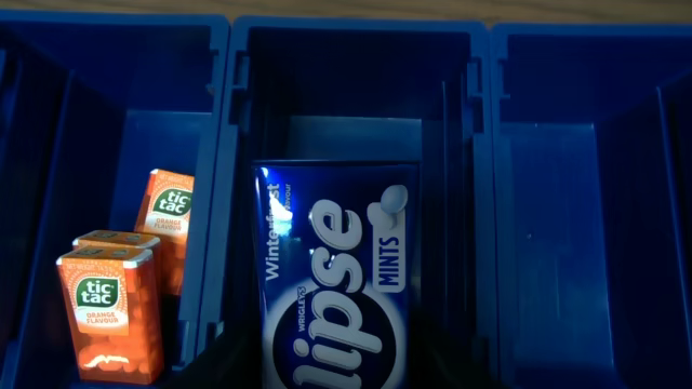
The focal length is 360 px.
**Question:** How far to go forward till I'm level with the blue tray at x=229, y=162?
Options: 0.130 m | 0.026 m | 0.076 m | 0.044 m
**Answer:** 0.044 m

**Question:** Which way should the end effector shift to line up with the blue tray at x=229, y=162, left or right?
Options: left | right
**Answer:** left

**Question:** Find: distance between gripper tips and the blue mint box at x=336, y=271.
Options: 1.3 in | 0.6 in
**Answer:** 1.3 in

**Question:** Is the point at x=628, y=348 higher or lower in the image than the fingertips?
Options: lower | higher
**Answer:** lower

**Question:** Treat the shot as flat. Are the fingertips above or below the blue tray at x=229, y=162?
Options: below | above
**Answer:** below

